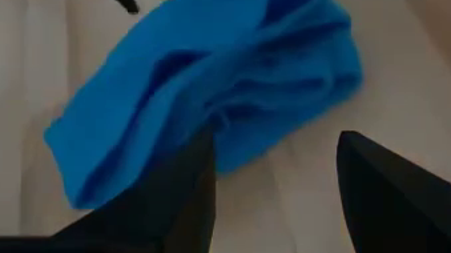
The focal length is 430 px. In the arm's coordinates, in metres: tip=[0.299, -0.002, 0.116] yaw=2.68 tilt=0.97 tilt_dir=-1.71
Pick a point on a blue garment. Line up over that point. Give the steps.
Blue garment: pixel (261, 104)
Spot straight below the gripper: (368, 234)
Gap right in the image ≈ -0.042 m
Gap up in the image ≈ 0.065 m
Image right, in the arm's axes = (cos(yaw), sin(yaw)) = (cos(2.68), sin(2.68)) = (-0.895, 0.445)
Image up, in the arm's axes = (-sin(yaw), cos(yaw)) = (-0.445, -0.895)
Move = gap right · image right + gap up · image up = -0.042 · (-0.895, 0.445) + 0.065 · (-0.445, -0.895) = (0.009, -0.077) m
Goal = tip + move = (0.299, -0.002) + (0.009, -0.077) = (0.308, -0.079) m
Distance to move = √(0.009² + (-0.077)²) = 0.078 m
Lined up before moving (within 0.02 m)? 0.078 ≥ 0.02, so no
